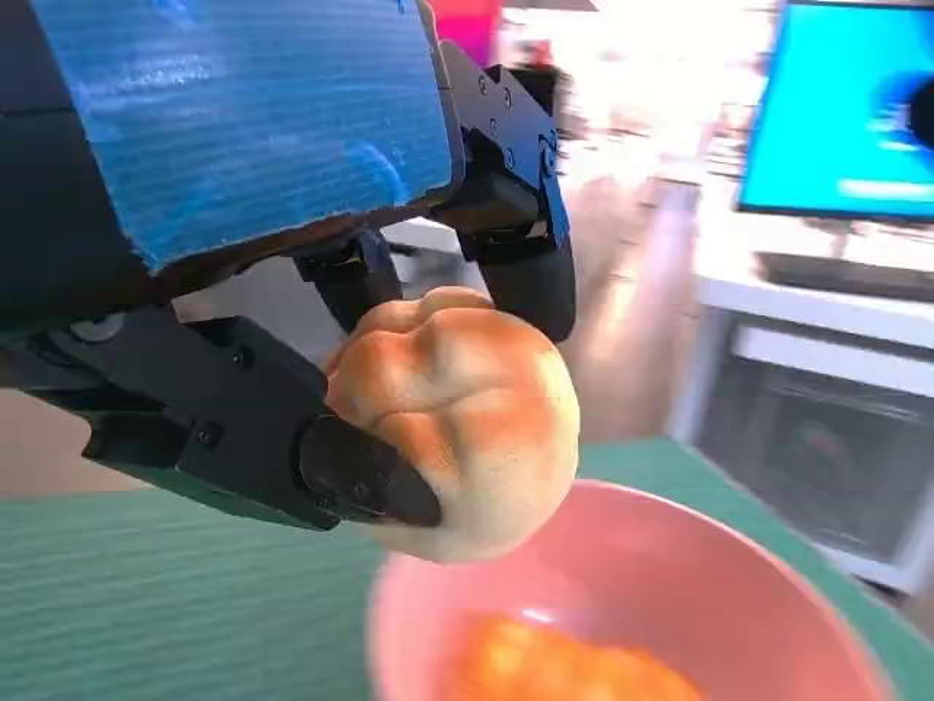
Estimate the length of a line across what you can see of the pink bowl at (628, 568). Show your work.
Real span ~ 19.7 cm
Edges: (374, 590), (815, 590)
Span in the image = 815 - 374 = 441 px
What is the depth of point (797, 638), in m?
0.248
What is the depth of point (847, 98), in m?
0.939
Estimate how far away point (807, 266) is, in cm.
105.1
